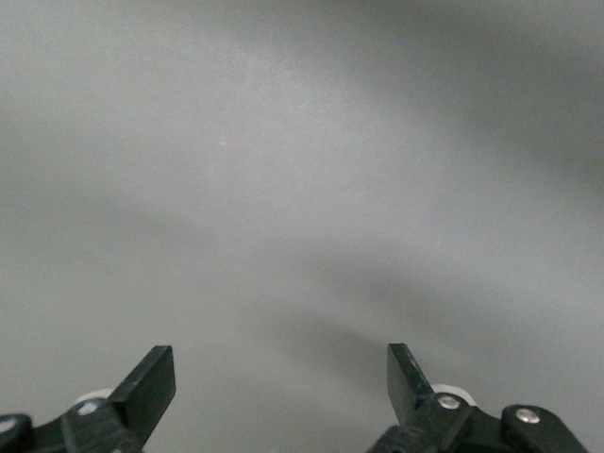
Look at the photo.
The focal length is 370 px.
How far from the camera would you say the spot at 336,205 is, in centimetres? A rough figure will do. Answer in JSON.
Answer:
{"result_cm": 36}
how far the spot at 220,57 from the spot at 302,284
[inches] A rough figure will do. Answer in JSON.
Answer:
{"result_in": 9}
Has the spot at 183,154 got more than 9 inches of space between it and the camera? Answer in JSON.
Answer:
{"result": true}
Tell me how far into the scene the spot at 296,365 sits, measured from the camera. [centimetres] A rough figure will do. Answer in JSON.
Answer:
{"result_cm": 39}
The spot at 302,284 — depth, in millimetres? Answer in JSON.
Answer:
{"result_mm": 376}
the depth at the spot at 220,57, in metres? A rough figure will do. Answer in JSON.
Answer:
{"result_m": 0.35}
